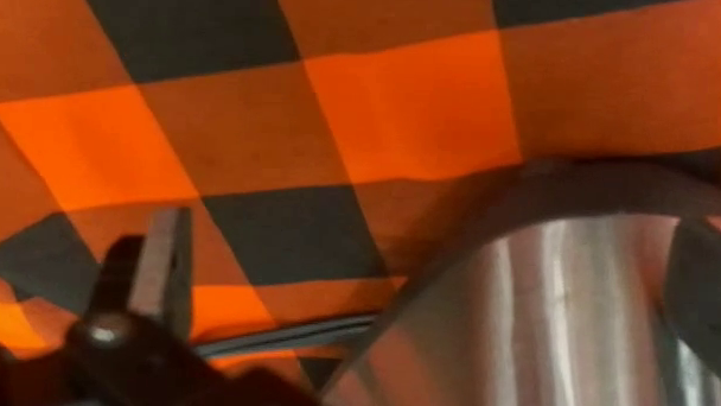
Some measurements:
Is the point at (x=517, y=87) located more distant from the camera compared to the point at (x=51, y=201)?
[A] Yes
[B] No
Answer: [B]
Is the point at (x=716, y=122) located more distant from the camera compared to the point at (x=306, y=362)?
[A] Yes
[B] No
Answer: [B]
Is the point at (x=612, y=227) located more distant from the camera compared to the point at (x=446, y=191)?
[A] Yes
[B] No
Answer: [B]
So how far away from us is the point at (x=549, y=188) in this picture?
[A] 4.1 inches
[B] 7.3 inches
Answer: [B]
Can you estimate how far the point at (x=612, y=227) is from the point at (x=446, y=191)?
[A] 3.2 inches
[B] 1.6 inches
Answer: [B]
